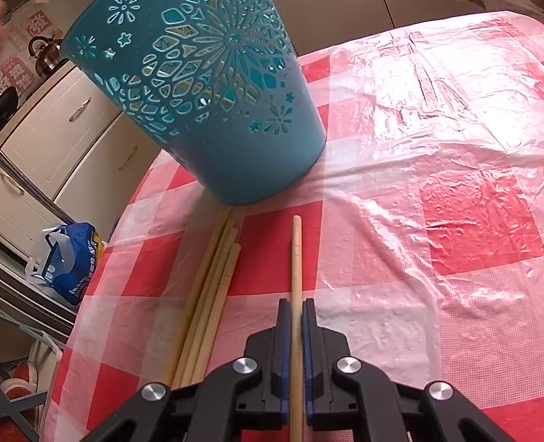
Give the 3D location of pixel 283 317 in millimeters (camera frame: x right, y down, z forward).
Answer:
(4, 36, 106)

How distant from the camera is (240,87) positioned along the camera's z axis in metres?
0.138

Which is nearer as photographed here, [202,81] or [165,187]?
[202,81]

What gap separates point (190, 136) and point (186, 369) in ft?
0.417

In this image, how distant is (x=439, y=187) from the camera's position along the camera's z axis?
13.2 centimetres

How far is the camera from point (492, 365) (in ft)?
0.239

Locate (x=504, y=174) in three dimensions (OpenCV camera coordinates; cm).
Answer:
(11.8, -2.6, 11.4)

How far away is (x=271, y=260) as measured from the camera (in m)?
0.161

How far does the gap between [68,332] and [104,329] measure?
53.4 cm

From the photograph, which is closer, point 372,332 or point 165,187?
point 372,332

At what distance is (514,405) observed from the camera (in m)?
0.059

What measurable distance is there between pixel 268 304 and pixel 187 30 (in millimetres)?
138

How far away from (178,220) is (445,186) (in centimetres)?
19.8

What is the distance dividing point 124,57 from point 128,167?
1.277 metres

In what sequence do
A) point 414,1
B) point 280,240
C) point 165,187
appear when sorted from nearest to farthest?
point 280,240 < point 165,187 < point 414,1

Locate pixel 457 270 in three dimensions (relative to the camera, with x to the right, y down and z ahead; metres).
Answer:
(0.078, 0.020, 0.104)

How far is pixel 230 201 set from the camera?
0.205 m

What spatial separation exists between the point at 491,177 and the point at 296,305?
0.119 m

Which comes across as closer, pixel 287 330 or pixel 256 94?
pixel 287 330

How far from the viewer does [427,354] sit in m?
0.090

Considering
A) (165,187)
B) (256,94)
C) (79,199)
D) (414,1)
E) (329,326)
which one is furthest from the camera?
(79,199)

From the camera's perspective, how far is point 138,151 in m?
1.268

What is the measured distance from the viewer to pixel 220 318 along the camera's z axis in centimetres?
15.4
